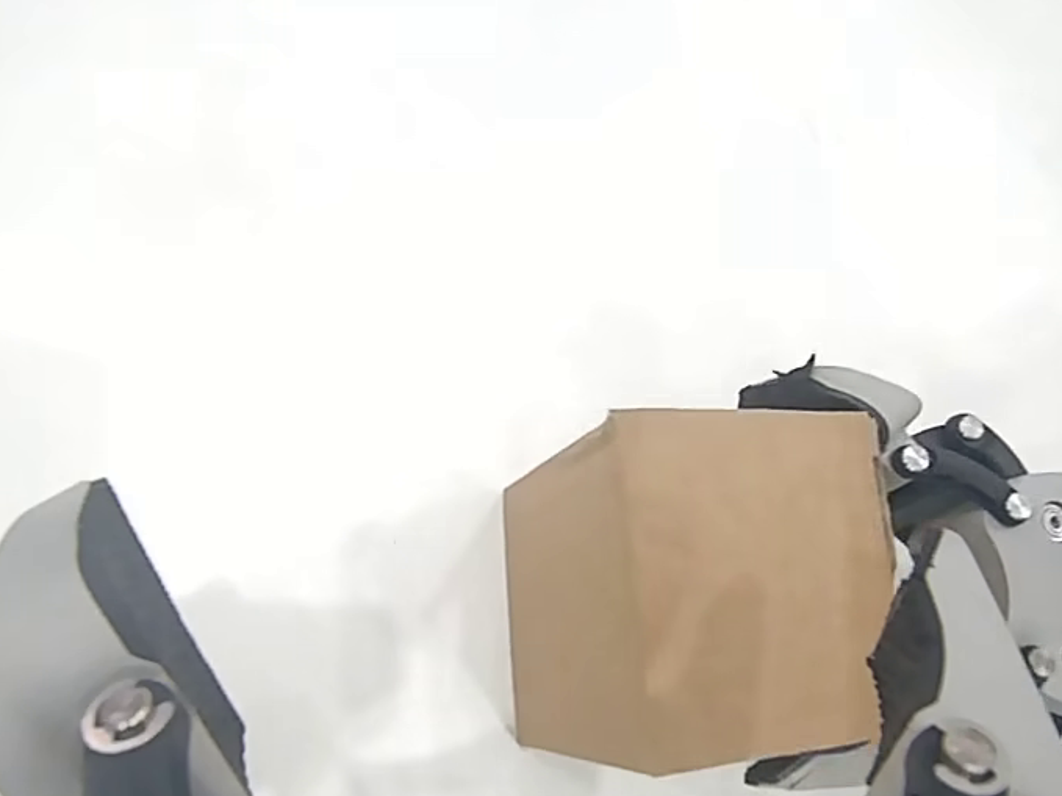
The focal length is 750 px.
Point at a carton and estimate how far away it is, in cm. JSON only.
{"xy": [690, 593], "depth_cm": 16.8}
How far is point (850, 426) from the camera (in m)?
0.187
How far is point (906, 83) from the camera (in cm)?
36.8
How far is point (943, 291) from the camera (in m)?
0.347
